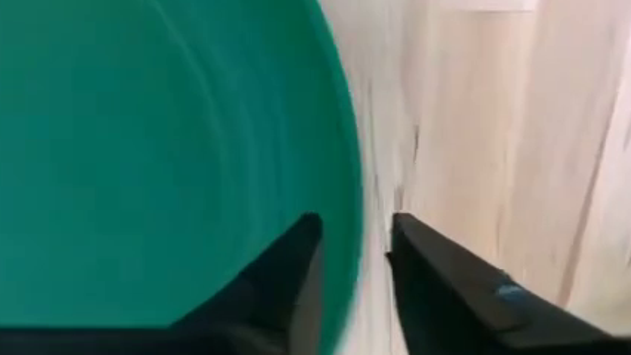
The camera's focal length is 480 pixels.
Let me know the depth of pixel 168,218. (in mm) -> 173
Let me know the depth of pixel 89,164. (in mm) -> 162
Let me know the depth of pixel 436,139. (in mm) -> 186
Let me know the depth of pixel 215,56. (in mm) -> 155
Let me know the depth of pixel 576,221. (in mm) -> 215
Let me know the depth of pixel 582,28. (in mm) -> 178
